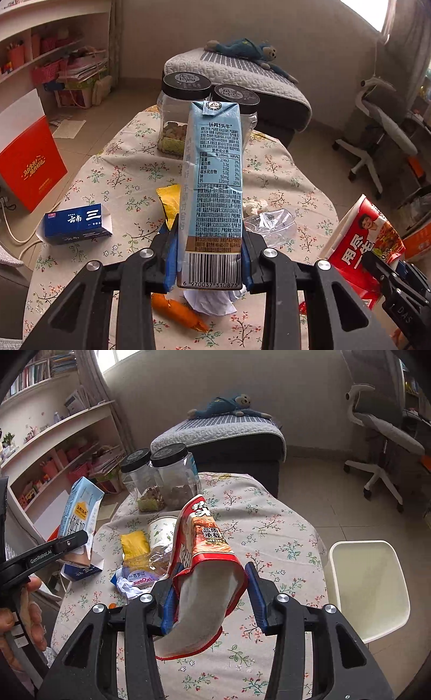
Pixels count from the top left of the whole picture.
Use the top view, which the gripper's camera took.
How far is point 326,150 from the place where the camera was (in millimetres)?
1124

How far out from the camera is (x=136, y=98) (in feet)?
3.441

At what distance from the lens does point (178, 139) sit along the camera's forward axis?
368mm

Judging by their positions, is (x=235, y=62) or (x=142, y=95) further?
(x=142, y=95)

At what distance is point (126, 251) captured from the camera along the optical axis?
0.237 metres

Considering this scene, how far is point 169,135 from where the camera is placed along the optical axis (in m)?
0.358

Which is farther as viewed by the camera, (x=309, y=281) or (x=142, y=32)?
(x=142, y=32)

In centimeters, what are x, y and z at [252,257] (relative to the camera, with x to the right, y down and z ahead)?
(1.8, 3.9, 7.8)

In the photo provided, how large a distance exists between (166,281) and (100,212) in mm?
207

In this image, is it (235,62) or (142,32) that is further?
(142,32)

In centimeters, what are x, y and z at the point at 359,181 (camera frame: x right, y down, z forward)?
(102.6, 4.6, 99.1)

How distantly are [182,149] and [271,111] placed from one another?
39.5 centimetres

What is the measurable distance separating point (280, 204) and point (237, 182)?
11.97 inches

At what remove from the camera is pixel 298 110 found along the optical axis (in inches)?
23.02

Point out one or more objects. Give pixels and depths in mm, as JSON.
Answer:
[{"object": "dark blue box", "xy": [76, 224], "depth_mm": 189}, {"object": "orange wrapper", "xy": [176, 310], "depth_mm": 181}, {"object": "desk", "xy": [118, 169], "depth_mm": 338}, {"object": "light blue milk carton", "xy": [213, 186], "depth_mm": 95}]

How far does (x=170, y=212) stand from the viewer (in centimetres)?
26.2

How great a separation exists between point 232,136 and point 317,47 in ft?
4.259

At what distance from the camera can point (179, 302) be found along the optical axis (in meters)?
0.206
